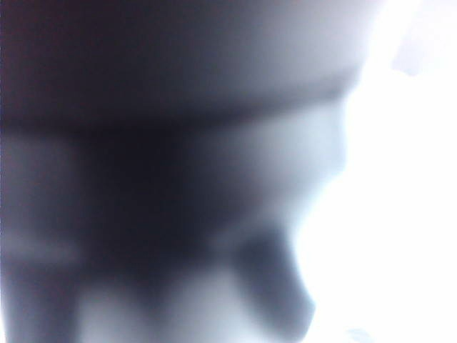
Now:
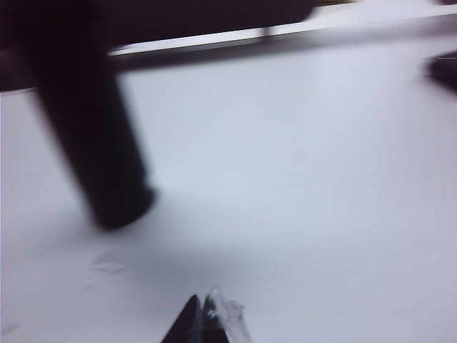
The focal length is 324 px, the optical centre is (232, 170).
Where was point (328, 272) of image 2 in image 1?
out of view
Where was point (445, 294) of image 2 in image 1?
out of view
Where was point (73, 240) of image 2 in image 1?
out of view
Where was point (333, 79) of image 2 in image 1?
out of view
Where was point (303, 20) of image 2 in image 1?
out of view
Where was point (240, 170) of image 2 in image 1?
out of view
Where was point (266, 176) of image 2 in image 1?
out of view
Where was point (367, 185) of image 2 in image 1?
out of view
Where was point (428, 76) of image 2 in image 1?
out of view
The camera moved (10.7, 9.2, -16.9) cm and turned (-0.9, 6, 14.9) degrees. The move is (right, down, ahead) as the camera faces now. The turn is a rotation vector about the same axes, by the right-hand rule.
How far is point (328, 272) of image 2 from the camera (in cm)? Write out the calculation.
In image 1: out of view, so can't triangulate
Depth by eye ≈ 22.9 cm
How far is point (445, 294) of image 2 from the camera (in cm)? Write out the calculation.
In image 1: out of view, so can't triangulate
Depth by eye ≈ 20.5 cm
